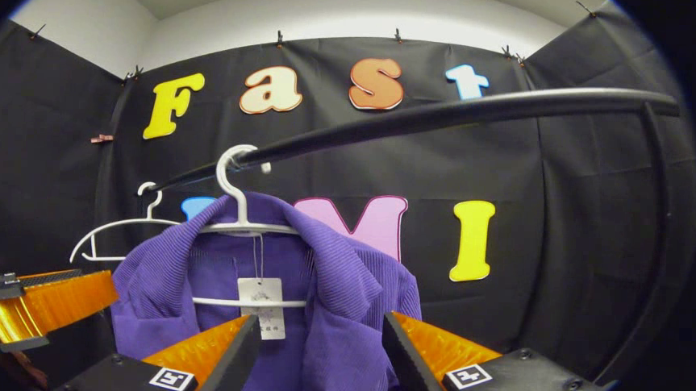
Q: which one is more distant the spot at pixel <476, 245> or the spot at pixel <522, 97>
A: The spot at pixel <476, 245>.
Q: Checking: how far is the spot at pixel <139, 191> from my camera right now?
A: Around 0.422 metres.
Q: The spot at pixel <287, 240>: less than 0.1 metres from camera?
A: No.
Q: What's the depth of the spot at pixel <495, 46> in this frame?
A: Around 1.075 metres.
